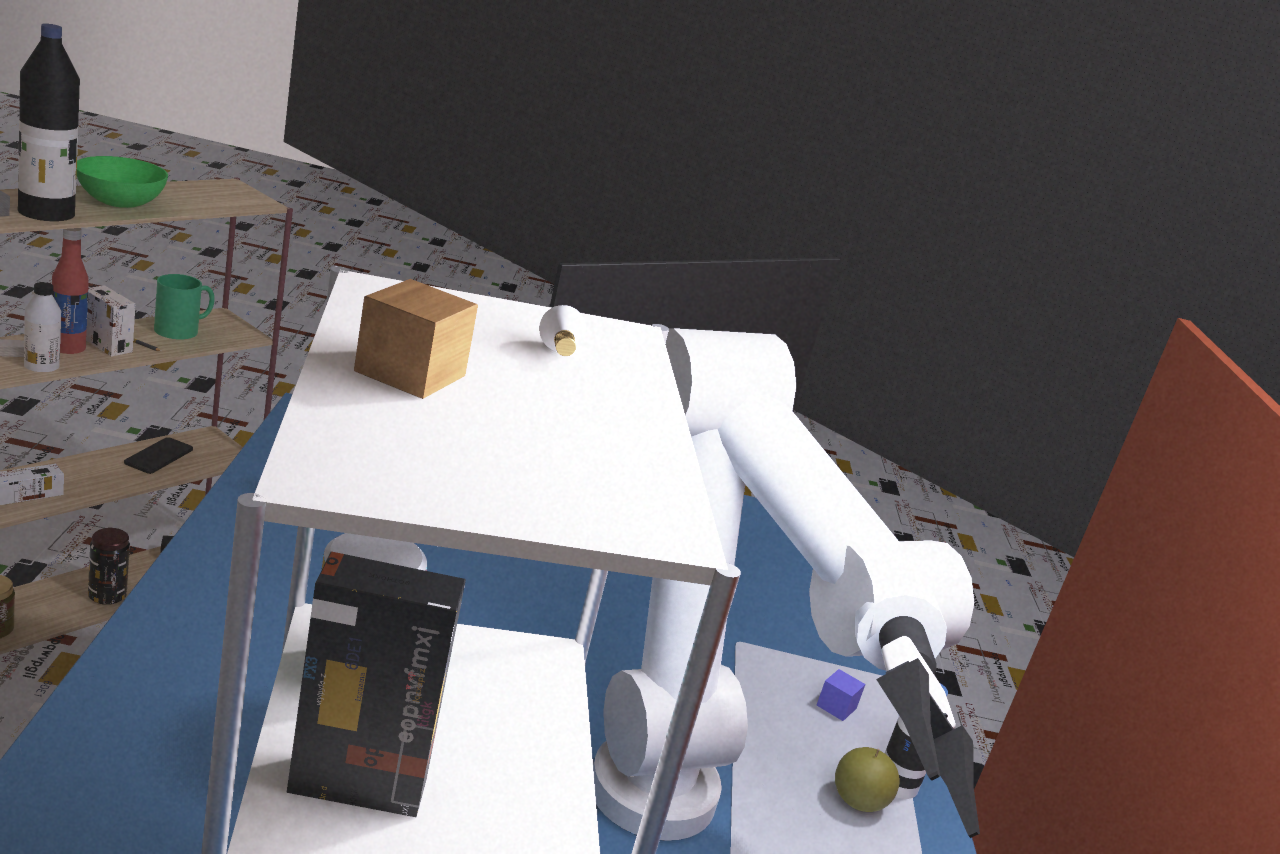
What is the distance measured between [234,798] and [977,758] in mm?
1966

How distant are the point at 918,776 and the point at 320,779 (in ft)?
2.695

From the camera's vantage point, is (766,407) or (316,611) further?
(766,407)

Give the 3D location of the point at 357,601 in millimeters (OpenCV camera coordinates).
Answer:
(-172, 106, 767)

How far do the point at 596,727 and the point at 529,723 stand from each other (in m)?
0.504

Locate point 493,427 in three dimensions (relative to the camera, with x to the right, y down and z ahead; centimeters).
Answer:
(-8.5, 0.0, 72.9)

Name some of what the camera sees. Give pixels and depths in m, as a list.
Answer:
- box [373, 683]: 0.792 m

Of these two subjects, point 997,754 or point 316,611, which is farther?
point 997,754

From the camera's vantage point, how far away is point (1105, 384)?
11.955 ft

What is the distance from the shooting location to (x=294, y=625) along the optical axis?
0.993 metres

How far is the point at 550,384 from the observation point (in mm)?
802

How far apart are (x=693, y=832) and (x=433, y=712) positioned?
591mm

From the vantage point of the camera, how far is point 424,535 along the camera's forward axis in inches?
24.31

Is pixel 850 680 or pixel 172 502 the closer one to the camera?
pixel 850 680

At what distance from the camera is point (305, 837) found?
0.801m

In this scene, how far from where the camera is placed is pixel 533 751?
923 millimetres

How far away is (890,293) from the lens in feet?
13.237

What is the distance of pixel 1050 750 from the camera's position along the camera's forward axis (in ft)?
6.613
